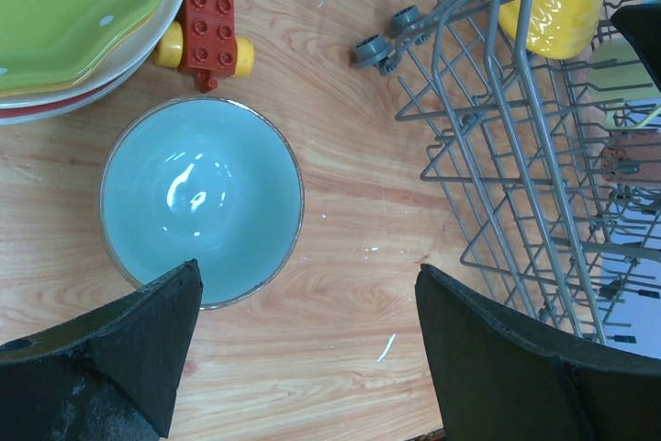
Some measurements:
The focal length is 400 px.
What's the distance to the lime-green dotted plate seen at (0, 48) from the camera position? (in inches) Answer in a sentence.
Measured from the camera, the lime-green dotted plate seen at (0, 48) is 6.3 inches away.
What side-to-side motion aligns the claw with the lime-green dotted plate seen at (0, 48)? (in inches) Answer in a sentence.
The lateral offset of the lime-green dotted plate seen at (0, 48) from the gripper fingertips is 5.0 inches to the left.
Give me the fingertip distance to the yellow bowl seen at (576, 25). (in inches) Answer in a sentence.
The Euclidean distance from the gripper fingertips to the yellow bowl seen at (576, 25) is 15.2 inches.
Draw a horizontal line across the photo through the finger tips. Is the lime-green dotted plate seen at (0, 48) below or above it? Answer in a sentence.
The lime-green dotted plate seen at (0, 48) appears above the finger tips in the photo.
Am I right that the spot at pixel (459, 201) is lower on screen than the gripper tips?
No.
